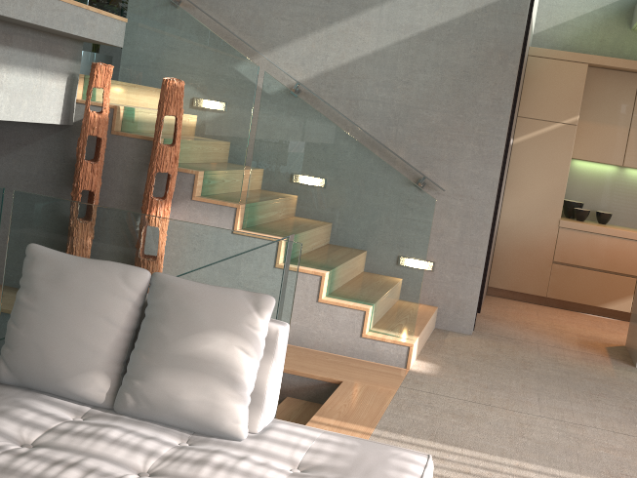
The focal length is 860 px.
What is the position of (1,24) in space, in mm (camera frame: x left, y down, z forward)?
(1829, -1239, 5050)

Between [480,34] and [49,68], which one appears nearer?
[49,68]

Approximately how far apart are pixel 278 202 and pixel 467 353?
5.87 ft

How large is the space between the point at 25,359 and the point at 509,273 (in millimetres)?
6437

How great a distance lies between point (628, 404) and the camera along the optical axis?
5.52 m

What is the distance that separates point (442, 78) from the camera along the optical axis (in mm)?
6750

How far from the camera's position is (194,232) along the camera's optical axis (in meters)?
3.68

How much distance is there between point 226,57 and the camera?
579cm

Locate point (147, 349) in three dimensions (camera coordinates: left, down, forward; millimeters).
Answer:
(580, 377, 2985)

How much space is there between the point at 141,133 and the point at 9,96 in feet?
3.22

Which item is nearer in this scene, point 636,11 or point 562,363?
point 562,363

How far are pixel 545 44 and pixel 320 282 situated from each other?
4.78 metres

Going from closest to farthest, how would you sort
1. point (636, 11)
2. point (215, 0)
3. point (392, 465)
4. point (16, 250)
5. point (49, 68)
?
point (392, 465)
point (16, 250)
point (49, 68)
point (215, 0)
point (636, 11)

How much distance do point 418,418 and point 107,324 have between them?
7.07 ft

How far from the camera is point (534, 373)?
596 centimetres

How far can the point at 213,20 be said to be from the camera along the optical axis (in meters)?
7.17

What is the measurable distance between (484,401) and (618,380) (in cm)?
151

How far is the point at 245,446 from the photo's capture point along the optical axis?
9.45 ft

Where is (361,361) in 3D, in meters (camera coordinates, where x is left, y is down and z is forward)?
(-0.28, 0.79, 5.62)

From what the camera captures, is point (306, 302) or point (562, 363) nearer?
point (306, 302)

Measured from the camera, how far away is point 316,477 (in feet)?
8.82

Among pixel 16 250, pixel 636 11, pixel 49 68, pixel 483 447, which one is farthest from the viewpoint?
pixel 636 11

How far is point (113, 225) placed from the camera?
3.76 meters
